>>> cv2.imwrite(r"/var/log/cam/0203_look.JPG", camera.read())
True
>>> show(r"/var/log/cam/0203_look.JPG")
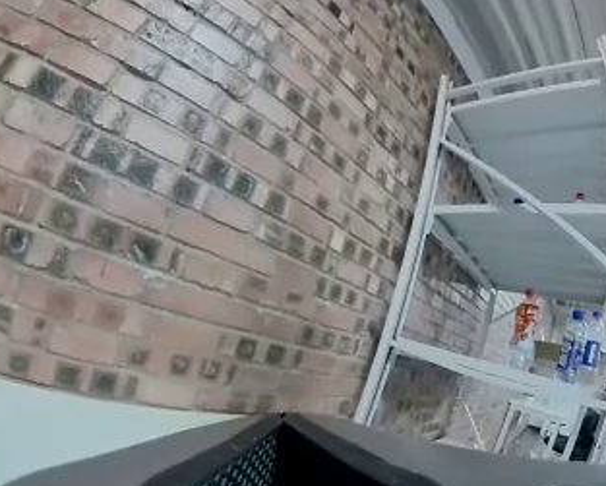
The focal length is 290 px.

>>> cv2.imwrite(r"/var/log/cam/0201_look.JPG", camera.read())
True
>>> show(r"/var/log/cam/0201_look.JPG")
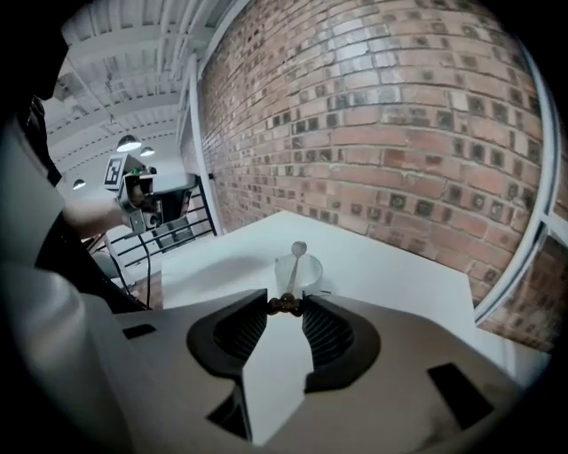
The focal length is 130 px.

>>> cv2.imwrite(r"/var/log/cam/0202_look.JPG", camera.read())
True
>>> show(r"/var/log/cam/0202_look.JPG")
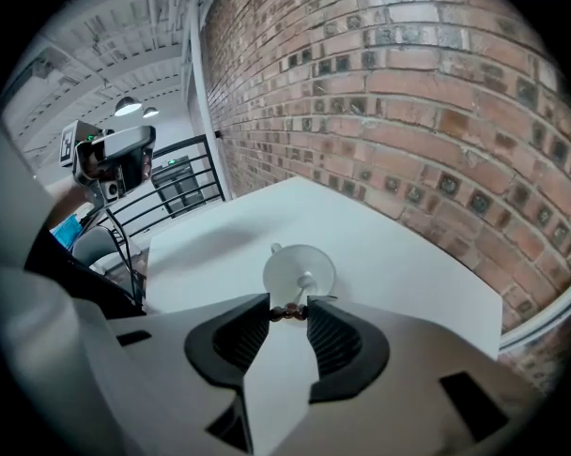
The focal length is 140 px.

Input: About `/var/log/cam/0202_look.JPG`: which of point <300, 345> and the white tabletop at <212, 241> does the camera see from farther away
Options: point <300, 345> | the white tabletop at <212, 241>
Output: the white tabletop at <212, 241>
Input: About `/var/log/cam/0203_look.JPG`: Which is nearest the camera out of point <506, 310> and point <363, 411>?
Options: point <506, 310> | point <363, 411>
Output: point <363, 411>
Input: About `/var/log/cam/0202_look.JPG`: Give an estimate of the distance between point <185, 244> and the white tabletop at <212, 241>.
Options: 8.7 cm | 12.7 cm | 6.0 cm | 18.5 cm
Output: 8.7 cm
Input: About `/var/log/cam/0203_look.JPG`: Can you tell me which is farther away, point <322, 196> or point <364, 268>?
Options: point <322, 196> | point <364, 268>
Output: point <364, 268>
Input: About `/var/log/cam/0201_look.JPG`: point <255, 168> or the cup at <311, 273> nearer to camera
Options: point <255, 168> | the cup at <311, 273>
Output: the cup at <311, 273>
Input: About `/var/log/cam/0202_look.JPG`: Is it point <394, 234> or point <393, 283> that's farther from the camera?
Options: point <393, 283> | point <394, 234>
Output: point <394, 234>
